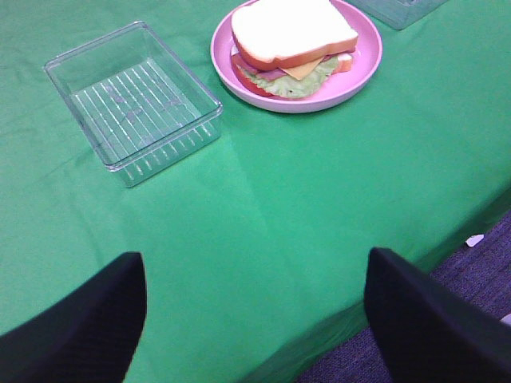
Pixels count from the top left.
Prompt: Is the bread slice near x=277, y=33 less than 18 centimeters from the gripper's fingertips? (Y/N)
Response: N

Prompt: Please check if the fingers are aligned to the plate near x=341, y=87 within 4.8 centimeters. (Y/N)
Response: N

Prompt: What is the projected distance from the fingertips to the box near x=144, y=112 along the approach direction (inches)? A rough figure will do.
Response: The box near x=144, y=112: 15 inches.

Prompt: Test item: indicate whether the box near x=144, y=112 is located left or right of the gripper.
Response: Easy: left.

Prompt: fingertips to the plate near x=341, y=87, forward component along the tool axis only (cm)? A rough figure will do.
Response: Around 38 centimeters to go.

